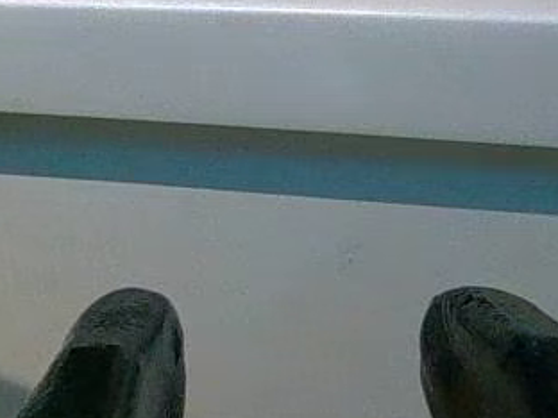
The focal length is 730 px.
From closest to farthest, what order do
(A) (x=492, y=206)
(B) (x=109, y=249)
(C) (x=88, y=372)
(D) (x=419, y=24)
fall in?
(C) (x=88, y=372)
(D) (x=419, y=24)
(A) (x=492, y=206)
(B) (x=109, y=249)

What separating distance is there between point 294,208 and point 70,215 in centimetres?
7.8

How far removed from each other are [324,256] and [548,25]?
101mm

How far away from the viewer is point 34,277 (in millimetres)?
272

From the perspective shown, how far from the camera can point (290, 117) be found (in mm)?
184

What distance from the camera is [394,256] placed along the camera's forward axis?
0.743ft

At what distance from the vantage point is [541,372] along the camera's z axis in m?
0.074

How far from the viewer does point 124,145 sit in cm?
21.4

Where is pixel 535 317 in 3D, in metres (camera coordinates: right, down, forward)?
(0.031, 0.013, 0.087)

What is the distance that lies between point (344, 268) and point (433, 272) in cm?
2.8

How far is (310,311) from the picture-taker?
0.255 meters

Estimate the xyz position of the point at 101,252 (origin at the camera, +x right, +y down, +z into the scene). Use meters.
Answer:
(-0.063, 0.016, 0.254)

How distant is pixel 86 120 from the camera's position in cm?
21.0

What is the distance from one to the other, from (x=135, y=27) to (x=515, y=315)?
0.124 m

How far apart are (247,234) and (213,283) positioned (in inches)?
1.21

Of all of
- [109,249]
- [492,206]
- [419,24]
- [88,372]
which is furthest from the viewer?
[109,249]

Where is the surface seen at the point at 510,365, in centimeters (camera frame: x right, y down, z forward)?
(2.5, 1.7, 7.7)

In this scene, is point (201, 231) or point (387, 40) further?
point (201, 231)

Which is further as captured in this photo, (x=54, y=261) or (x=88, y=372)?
(x=54, y=261)

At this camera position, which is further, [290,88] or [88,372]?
[290,88]

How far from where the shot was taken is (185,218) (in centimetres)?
23.3

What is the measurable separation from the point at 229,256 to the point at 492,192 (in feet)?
0.287

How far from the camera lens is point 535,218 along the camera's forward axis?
205 millimetres
